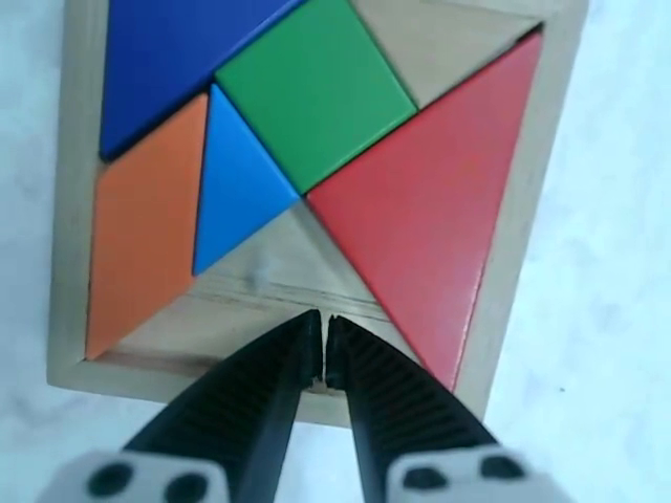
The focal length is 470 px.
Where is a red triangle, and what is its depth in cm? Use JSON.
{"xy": [409, 210], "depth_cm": 13.4}
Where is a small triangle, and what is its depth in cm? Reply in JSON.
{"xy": [245, 191], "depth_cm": 12.9}
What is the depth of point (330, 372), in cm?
12.0
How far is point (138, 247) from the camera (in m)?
0.131
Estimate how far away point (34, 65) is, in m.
0.119
